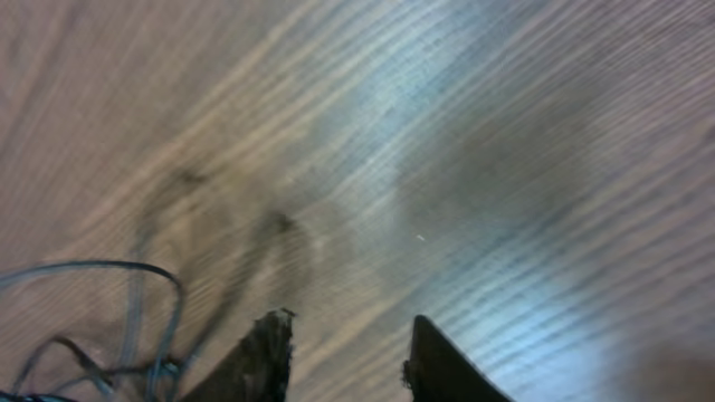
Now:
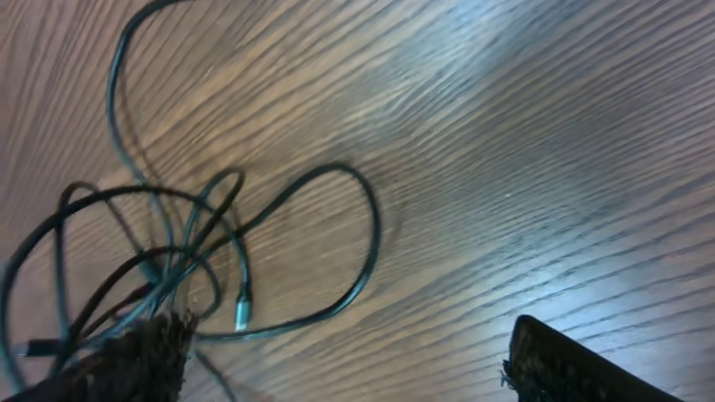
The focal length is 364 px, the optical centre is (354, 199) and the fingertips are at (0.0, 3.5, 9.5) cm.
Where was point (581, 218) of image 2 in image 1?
[481, 250]
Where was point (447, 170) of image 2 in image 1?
[366, 218]
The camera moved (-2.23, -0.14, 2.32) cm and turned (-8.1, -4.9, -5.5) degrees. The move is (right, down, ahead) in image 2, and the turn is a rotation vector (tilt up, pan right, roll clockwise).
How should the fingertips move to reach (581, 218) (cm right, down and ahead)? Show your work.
Same point in image 1: (481, 250)
Lens distortion: small
Without the rotation = (481, 250) rotated by (8.1, 4.9, 5.5) degrees = (512, 213)
Disparity in x = 512 - 581 = -69 px
Pixels from centre = 512 - 354 = 158 px
Depth = (focal length * move right - pixels from centre * move ahead) / disparity = (364 * (-2.23) - 158 * 2.32) / (-69) = (-811.72 - 366.56) / (-69) = -1178.28 / (-69) = 17.1 cm
Right of the camera = (x - centre x) * depth / focal length = (581 - 354) * 17.1 / 364 = 10.7 cm
Down from the camera = (y - centre y) * depth / focal length = (218 - 199) * 17.1 / 364 = 0.9 cm
From the fingertips = (right, down, depth) - fingertips = (10.7, 0.9, 17.1) - (0.0, 3.5, 9.5) = (10.7, -2.6, 7.6) cm
Between the fingers? no
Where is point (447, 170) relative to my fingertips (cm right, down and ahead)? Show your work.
Same point in image 1: (366, 218)
Lens distortion: small
Without the rotation = (366, 218) rotated by (8.1, 4.9, 5.5) degrees = (398, 169)
Disparity in x = 398 - 447 = -49 px
Pixels from centre = 398 - 354 = 44 px
Depth = (focal length * move right - pixels from centre * move ahead) / disparity = (364 * (-2.23) - 44 * 2.32) / (-49) = (-811.72 - 102.08) / (-49) = -913.8 / (-49) = 18.6 cm
Right of the camera = (x - centre x) * depth / focal length = (447 - 354) * 18.6 / 364 = 4.8 cm
Down from the camera = (y - centre y) * depth / focal length = (170 - 199) * 18.6 / 364 = -1.5 cm
From the fingertips = (right, down, depth) - fingertips = (4.8, -1.5, 18.6) - (0.0, 3.5, 9.5) = (4.8, -5.0, 9.1) cm
Between the fingers? no
